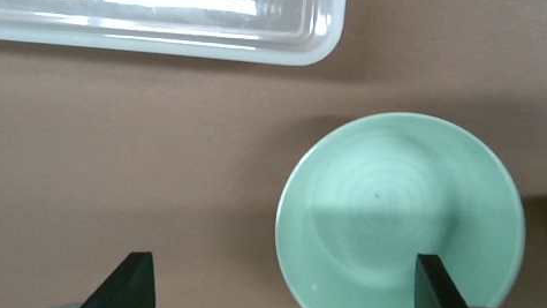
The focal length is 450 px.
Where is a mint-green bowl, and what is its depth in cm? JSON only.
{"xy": [394, 187], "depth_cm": 25.7}
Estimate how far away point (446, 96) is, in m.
0.252
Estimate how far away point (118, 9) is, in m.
0.246
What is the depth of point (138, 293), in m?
0.139
